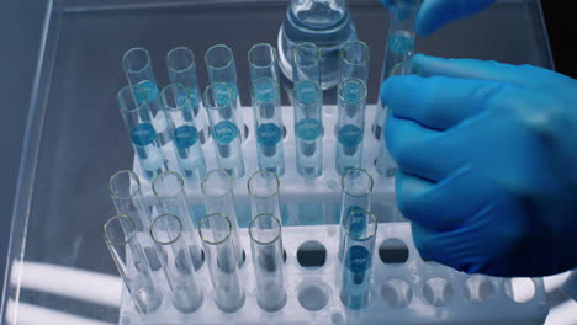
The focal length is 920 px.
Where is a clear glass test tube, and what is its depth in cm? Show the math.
Pixel: (176, 262)
Endpoints: (163, 214), (191, 312)
Span in the image = √((191 − 163)² + (312 − 214)²) = 102 px
Physical span ≈ 4.9 cm
Distance = focal length × physical span / span in the image = 920 × 4.9 / 102 = 44.2 cm
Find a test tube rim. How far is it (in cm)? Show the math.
Pixel: (365, 172)
Endpoints: (340, 180), (374, 185)
Span in the image = √((374 − 340)² + (185 − 180)²) = 34 px
Physical span ≈ 1.6 cm
Distance = focal length × physical span / span in the image = 920 × 1.6 / 34 = 43.3 cm
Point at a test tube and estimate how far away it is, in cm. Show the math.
Pixel: (358, 257)
Endpoints: (354, 308), (361, 209)
Span in the image = √((361 − 354)² + (308 − 209)²) = 99 px
Physical span ≈ 4.6 cm
Distance = focal length × physical span / span in the image = 920 × 4.6 / 99 = 42.7 cm
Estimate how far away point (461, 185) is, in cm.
40.1
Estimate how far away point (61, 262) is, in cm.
50.8
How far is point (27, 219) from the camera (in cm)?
52.5
